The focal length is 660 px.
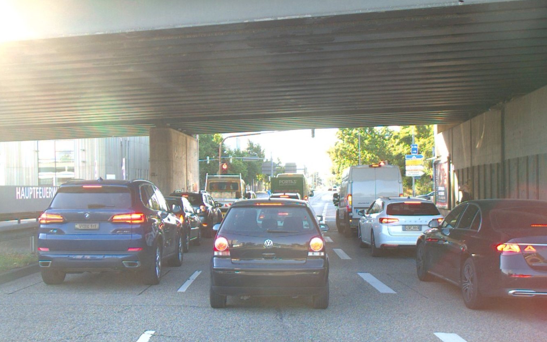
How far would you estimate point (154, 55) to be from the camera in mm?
17635

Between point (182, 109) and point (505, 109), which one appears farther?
point (182, 109)

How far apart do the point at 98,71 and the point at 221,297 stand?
1250 centimetres

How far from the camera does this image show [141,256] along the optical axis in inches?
408

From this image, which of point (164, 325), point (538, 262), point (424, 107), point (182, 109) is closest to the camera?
point (164, 325)

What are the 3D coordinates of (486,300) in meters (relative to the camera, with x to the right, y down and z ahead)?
(2.88, 1.67, 8.93)

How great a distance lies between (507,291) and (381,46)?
9923mm

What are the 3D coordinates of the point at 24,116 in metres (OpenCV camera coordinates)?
(-11.66, -2.43, 30.47)

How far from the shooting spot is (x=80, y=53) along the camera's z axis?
677 inches

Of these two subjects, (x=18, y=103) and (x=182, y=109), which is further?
(x=182, y=109)

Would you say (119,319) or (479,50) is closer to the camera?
(119,319)

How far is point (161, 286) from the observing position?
10846 millimetres

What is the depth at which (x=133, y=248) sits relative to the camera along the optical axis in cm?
1034

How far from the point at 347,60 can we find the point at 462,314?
1131 cm

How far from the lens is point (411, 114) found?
1349 inches

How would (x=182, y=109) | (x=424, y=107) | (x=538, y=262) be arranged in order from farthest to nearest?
(x=424, y=107) → (x=182, y=109) → (x=538, y=262)

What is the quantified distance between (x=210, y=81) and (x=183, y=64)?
10.2 ft

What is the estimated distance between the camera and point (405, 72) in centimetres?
2097

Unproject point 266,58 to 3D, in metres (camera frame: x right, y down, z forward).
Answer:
(-0.19, -2.97, 18.26)

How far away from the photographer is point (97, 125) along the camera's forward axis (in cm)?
3588

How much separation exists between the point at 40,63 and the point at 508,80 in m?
15.5

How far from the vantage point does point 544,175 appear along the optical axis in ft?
70.1

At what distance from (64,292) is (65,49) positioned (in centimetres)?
816
